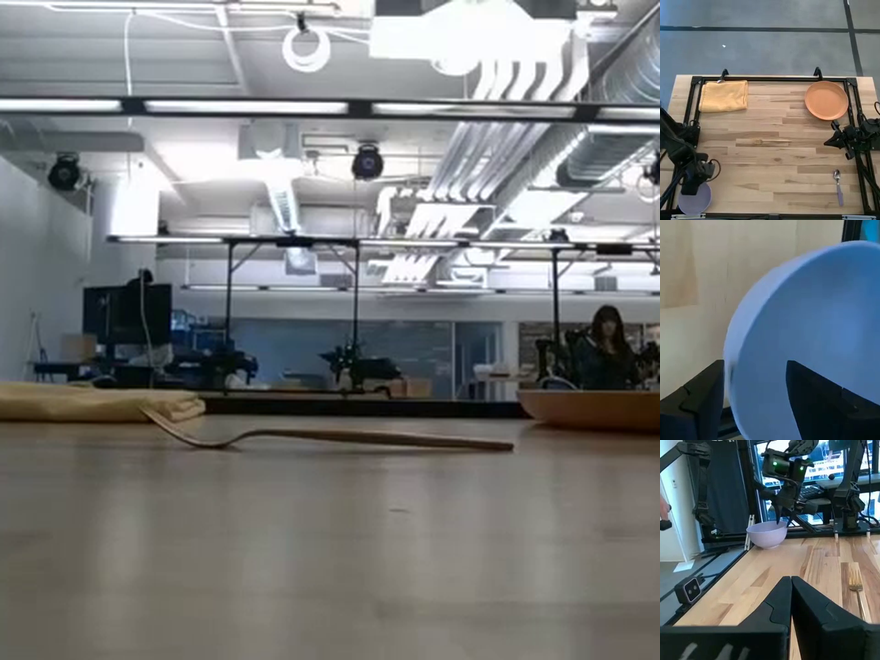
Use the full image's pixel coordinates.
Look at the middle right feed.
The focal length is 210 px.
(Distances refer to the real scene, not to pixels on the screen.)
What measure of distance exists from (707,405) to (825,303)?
0.12 meters

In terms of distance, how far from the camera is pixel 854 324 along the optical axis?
0.579 feet

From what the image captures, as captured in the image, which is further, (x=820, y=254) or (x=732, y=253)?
(x=732, y=253)

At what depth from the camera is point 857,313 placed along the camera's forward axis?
0.565 feet

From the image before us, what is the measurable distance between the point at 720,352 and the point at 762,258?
8.7 centimetres

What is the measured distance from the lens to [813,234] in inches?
7.79

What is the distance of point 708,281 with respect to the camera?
15.9 centimetres

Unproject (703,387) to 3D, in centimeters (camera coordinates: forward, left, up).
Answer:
(7.1, 2.3, -2.0)

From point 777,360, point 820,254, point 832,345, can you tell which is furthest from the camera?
point 832,345

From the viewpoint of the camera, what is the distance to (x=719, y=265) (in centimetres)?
16.0

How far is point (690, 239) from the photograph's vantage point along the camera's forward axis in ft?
0.47

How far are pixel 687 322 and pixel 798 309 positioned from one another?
0.09 metres

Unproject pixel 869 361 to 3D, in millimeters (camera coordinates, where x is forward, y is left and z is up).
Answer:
(182, -79, -25)

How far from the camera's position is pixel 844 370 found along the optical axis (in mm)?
183

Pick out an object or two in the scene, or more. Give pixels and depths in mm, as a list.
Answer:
- bowl (836,326): 177 mm

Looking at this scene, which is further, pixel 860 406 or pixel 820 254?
pixel 820 254

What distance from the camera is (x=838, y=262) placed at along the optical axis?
138 mm
